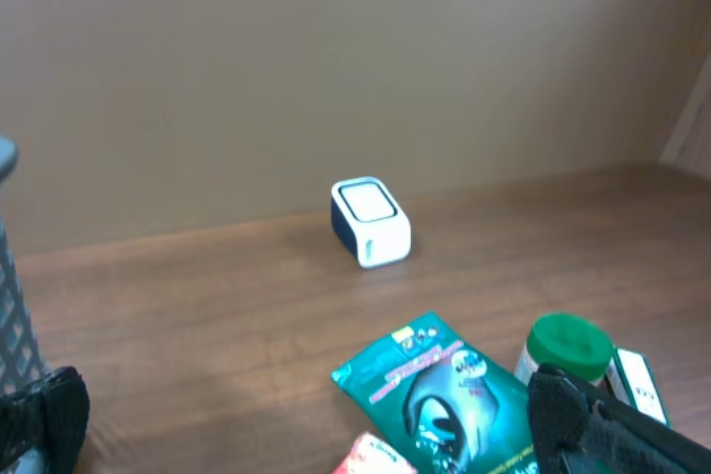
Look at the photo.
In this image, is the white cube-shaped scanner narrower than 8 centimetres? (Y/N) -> N
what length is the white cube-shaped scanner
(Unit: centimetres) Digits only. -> 14.5
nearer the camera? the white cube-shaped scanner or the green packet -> green packet
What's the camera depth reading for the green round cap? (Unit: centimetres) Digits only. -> 38.1
